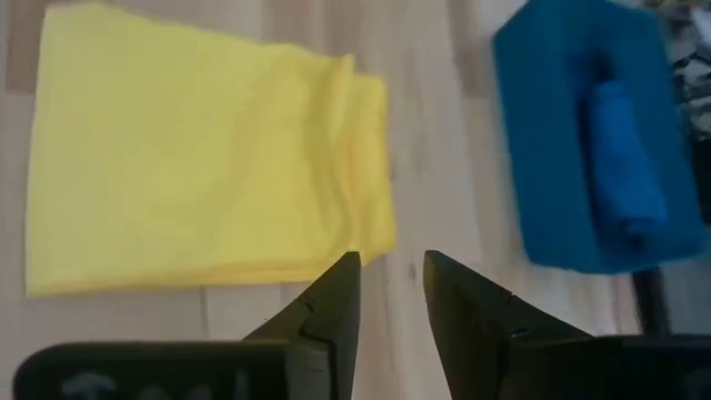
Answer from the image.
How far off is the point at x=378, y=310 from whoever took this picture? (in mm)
251 mm
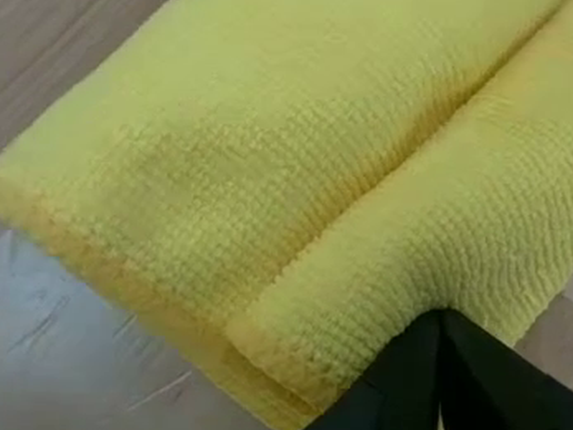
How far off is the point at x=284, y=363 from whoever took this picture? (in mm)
83 mm
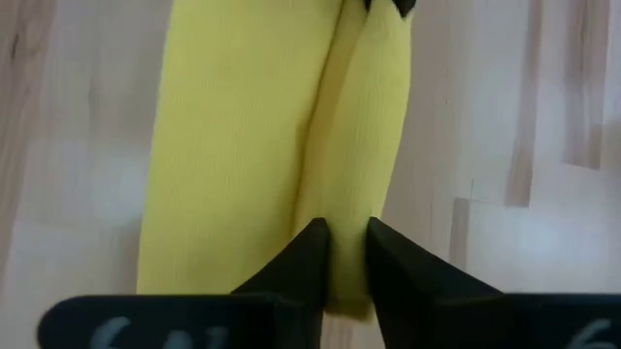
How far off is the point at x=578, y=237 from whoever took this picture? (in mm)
164 mm
